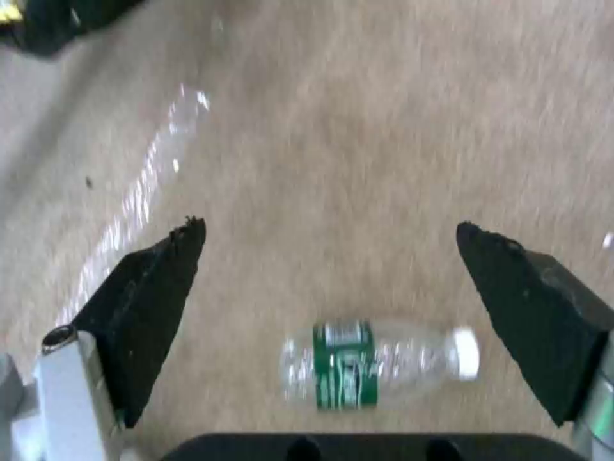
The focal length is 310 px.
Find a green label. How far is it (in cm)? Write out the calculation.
Position in the image: (344, 346)
Edge pixels: (314, 367), (374, 363)
Apparent size = √((374 − 314)² + (367 − 363)²) = 60 px
Real size ≈ 5.2 cm
Distance = focal length × real size / apparent size = 310 × 5.2 / 60 = 26.9 cm
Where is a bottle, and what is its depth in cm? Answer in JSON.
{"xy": [357, 363], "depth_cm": 26.6}
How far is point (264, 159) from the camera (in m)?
0.367
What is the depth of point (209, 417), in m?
0.339
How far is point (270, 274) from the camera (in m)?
0.348
